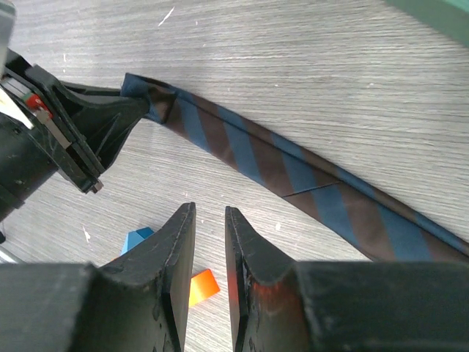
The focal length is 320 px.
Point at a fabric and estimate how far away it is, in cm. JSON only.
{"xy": [392, 234], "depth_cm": 21.8}
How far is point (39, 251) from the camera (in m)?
0.503
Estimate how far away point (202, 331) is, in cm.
32.9
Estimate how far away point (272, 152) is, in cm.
26.2
